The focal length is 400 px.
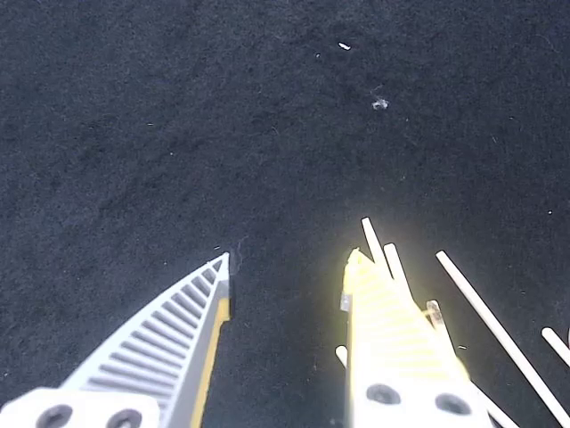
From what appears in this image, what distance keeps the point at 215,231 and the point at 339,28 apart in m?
0.131

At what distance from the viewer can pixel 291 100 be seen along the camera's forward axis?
21.6 centimetres

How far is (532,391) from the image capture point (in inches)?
7.99

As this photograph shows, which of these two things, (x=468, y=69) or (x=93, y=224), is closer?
(x=93, y=224)

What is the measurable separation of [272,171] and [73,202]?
0.098m

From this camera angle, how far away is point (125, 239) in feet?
0.641

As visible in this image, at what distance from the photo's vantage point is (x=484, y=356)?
8.04 inches

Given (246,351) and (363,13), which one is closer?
(246,351)

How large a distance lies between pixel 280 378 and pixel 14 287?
131mm

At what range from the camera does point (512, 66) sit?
0.234 meters

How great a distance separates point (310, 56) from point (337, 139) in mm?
48

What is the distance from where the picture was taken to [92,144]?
20.0 cm

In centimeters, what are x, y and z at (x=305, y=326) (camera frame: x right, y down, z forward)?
(1.5, 5.8, 19.8)

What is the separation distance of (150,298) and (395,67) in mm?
178

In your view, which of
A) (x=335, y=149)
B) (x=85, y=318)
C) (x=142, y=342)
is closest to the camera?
(x=142, y=342)

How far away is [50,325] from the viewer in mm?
186

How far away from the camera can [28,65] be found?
0.205 meters

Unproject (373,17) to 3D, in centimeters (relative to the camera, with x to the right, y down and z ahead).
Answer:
(5.6, -10.8, 22.9)

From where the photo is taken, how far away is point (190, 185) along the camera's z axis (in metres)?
0.202

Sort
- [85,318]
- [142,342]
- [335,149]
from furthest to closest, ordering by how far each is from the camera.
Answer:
[335,149] → [85,318] → [142,342]

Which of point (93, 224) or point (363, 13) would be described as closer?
point (93, 224)

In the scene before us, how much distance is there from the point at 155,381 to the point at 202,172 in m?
0.134

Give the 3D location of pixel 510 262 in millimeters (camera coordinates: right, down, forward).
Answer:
(124, 28, 214)
